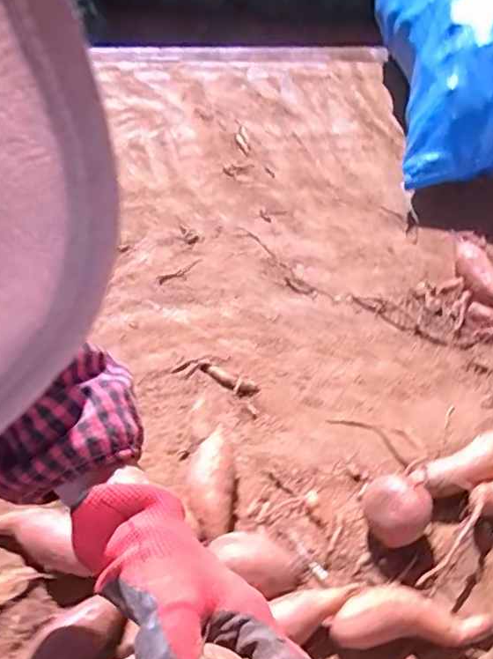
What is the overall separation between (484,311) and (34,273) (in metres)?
0.746

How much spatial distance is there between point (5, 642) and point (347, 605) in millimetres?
320

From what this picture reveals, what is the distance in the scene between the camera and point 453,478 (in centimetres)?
58.8

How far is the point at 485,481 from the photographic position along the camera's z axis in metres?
0.587

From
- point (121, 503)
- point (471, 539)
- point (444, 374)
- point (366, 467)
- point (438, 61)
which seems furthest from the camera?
point (438, 61)

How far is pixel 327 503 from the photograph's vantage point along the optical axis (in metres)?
0.603

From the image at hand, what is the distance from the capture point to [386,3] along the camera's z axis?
3.902ft

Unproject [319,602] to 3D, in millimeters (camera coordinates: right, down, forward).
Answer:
(68, 258, 503)

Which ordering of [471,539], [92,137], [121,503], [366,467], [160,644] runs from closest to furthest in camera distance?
[92,137]
[160,644]
[121,503]
[471,539]
[366,467]

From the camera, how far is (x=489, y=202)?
3.397ft

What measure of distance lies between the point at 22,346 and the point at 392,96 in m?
1.244

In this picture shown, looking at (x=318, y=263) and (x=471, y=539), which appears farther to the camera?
(x=318, y=263)

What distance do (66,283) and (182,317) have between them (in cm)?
68.0

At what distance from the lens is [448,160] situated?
945 mm

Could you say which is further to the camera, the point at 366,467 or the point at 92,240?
the point at 366,467

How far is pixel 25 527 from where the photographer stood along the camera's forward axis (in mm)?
566

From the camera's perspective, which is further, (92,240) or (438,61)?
(438,61)

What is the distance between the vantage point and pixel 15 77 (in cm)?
10.8

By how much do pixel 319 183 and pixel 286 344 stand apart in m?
0.384

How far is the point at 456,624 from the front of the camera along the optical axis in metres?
0.488

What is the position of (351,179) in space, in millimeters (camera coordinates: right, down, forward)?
(191, -261, 1046)

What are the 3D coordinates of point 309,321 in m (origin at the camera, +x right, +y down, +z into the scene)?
(0.091, -0.009, 0.807)
